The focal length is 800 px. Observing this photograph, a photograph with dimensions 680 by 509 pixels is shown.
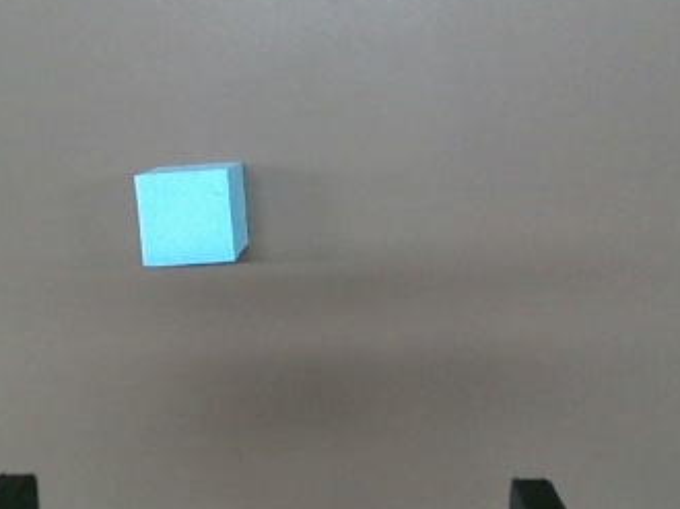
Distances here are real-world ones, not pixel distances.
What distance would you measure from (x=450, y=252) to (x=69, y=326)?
0.287m

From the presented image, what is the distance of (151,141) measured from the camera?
1.847 ft

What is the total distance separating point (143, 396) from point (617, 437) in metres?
0.354

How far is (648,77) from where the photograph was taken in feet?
1.782

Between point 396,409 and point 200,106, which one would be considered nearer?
point 200,106

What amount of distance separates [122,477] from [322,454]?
0.155 meters

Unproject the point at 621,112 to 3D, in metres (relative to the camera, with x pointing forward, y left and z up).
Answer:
(0.549, -0.195, 0.099)

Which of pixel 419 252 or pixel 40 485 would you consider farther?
pixel 40 485

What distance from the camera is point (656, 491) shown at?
61.1cm

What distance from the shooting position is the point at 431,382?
598 mm

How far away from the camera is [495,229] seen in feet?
1.871

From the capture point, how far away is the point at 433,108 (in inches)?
21.73

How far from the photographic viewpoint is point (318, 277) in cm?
58.2

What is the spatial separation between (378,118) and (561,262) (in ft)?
0.547

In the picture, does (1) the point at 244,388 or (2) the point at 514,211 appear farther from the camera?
(1) the point at 244,388

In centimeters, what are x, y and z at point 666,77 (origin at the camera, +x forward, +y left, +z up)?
(54.3, -22.5, 12.2)

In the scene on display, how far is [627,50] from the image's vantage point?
0.539 metres
